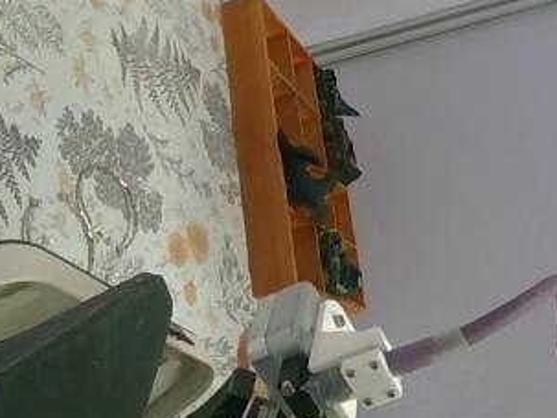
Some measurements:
(1) At what distance from the camera does the spot at pixel (x=83, y=371) appear? Answer in a sentence.
Solution: The spot at pixel (x=83, y=371) has a depth from the camera of 11.6 centimeters.
(2) At what distance from the camera does the spot at pixel (x=421, y=41) appear? Answer in a sentence.
Solution: The spot at pixel (x=421, y=41) has a depth from the camera of 109.2 centimeters.
(3) At what distance from the camera does the spot at pixel (x=195, y=102) appear? Answer in a sentence.
Solution: The spot at pixel (x=195, y=102) has a depth from the camera of 72.8 centimeters.
(4) At what distance from the camera does the spot at pixel (x=363, y=321) appear? Answer in a sentence.
Solution: The spot at pixel (x=363, y=321) has a depth from the camera of 104.7 centimeters.
(5) At what distance from the camera does the spot at pixel (x=403, y=78) appear? Answer in a sentence.
Solution: The spot at pixel (x=403, y=78) has a depth from the camera of 109.4 centimeters.
(6) At what distance from the camera does the spot at pixel (x=513, y=330) appear? Answer in a sentence.
Solution: The spot at pixel (x=513, y=330) has a depth from the camera of 96.6 centimeters.
